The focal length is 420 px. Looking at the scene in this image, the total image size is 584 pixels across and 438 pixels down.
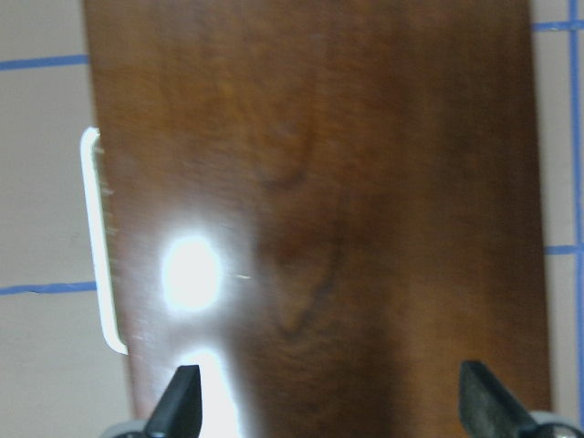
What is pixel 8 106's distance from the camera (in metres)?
0.456

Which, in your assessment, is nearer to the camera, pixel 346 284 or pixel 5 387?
pixel 346 284

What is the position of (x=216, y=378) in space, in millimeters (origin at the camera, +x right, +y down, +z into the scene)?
(-47, 96, 258)

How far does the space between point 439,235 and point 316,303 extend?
0.277ft

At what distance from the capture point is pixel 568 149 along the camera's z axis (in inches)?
18.39

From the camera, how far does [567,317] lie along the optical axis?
0.482m

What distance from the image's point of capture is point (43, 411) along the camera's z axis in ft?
1.571

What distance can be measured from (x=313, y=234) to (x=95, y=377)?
0.367 m

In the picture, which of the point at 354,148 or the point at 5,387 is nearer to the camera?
the point at 354,148

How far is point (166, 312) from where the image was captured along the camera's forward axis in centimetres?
25.5

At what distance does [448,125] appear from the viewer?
24.9 centimetres

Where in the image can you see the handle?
(96, 237)

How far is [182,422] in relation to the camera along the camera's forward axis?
124mm

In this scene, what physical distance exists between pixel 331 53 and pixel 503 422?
0.668 ft

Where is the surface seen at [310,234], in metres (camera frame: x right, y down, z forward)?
(0.010, 0.009, 0.253)

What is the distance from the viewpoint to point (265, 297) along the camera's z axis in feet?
0.837

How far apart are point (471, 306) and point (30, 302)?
457 mm
